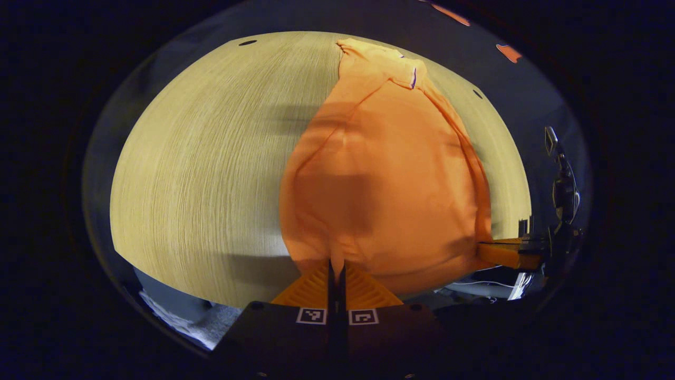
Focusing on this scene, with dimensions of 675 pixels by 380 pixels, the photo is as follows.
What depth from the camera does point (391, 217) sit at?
0.165 metres

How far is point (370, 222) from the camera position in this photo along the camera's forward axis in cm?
15.8

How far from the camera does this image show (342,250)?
0.475 feet

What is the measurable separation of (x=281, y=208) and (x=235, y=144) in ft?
0.294

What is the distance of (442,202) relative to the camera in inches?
7.38

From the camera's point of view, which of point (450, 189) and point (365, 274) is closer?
point (365, 274)

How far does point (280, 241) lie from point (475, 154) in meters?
0.336

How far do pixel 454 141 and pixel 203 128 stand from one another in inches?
14.54

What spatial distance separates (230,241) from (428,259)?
0.685ft

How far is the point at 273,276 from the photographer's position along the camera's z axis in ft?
0.413

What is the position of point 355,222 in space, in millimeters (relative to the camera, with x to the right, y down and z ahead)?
(16, 30, 155)

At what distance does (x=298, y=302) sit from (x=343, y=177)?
0.127 metres

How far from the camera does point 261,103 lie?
6.21 inches

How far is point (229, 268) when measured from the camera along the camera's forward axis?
116 millimetres

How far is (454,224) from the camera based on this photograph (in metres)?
0.186

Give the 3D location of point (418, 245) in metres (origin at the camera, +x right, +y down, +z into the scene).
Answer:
(0.089, 0.065, 0.165)

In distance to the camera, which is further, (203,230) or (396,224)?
(396,224)

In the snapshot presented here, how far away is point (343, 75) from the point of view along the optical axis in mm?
200

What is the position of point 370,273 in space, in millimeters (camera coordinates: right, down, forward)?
(32, 89, 147)

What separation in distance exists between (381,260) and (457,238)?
12.5cm

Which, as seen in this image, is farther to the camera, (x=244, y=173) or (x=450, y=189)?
(x=450, y=189)
